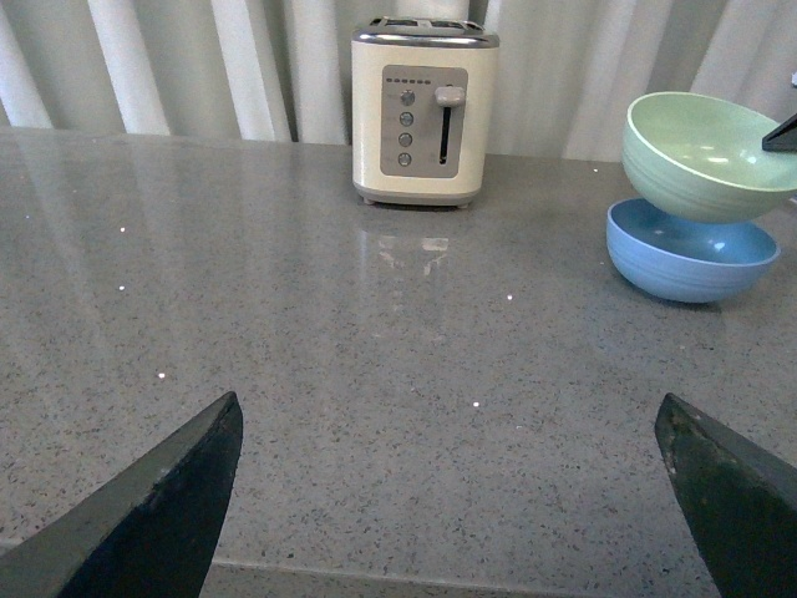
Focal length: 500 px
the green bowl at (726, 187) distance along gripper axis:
25.4cm
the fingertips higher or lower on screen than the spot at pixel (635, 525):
higher
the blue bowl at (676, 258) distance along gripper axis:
25.6cm
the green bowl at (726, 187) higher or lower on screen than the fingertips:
higher
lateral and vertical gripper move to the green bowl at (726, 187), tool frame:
right by 21.6cm, then down by 2.9cm
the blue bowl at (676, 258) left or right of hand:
right
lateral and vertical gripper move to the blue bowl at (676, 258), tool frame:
right by 19.8cm, then down by 8.3cm
